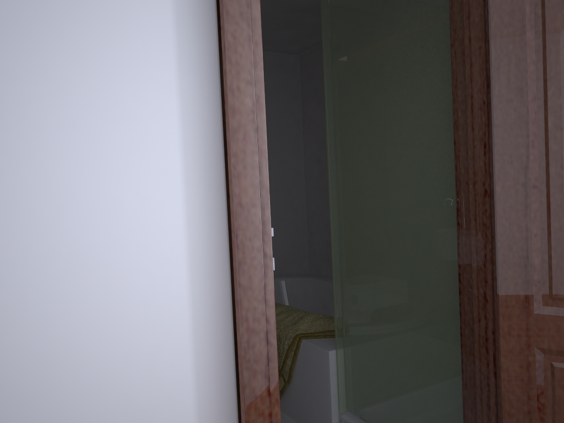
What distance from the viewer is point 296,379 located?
2.44 m

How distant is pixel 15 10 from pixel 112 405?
0.68 metres

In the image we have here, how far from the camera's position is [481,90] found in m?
1.34

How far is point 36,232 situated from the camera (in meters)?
0.80

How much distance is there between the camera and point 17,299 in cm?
79

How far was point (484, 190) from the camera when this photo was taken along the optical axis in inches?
53.0

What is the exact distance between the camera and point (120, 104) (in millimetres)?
865

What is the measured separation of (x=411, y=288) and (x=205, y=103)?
1.16 m

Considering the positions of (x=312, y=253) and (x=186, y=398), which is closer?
(x=186, y=398)

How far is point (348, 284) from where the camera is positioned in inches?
83.5

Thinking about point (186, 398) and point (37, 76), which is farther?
point (186, 398)

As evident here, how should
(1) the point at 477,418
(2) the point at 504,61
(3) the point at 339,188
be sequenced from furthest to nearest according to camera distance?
(3) the point at 339,188 > (1) the point at 477,418 > (2) the point at 504,61

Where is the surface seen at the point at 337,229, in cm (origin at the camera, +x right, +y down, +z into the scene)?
(25, 8, 216)

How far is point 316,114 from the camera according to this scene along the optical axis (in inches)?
157

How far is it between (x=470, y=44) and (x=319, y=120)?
261 centimetres

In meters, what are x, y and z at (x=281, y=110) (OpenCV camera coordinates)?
(-0.01, -0.84, 4.07)

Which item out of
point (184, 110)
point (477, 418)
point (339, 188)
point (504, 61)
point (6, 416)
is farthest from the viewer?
point (339, 188)

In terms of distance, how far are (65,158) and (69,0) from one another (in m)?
0.26

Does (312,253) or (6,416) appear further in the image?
(312,253)

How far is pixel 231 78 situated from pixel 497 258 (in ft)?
2.89

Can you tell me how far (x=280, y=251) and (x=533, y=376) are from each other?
2895 mm

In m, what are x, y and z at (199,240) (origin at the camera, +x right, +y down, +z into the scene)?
(-0.16, 0.06, 0.94)

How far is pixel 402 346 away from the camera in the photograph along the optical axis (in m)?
1.85
